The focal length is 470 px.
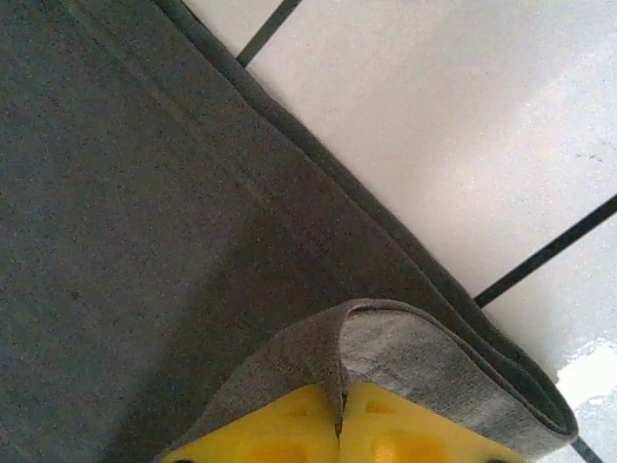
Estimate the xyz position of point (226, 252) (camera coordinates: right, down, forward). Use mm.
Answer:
(-27, 7, 154)

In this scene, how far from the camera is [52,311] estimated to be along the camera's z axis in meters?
0.183

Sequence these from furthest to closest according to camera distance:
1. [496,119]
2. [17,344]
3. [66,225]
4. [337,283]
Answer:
[17,344] > [66,225] > [337,283] > [496,119]

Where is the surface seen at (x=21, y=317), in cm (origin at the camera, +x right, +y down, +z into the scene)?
(-11.5, 3.5, 18.9)

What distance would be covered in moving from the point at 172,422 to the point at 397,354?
0.327 feet

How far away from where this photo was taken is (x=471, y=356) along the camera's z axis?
12.5 centimetres

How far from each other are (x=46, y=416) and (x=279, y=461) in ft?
0.562

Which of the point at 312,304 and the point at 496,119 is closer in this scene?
the point at 496,119

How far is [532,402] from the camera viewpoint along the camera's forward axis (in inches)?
5.08

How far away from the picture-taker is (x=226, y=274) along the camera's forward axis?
156mm

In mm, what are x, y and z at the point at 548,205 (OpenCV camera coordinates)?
(66, -7, 124)

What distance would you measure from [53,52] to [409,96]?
11.8 cm

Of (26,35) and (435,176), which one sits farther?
(26,35)

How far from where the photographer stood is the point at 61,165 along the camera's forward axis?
167mm

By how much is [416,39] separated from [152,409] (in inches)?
6.29

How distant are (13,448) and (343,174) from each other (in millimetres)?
194

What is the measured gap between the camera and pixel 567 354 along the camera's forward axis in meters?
0.132

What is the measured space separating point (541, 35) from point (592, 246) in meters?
0.057

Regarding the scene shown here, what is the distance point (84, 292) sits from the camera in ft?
0.578

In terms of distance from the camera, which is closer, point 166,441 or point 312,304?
point 312,304

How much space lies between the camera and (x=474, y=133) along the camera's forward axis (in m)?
0.125

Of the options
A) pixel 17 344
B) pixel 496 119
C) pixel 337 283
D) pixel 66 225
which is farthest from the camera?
pixel 17 344

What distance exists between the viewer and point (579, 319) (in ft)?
0.421
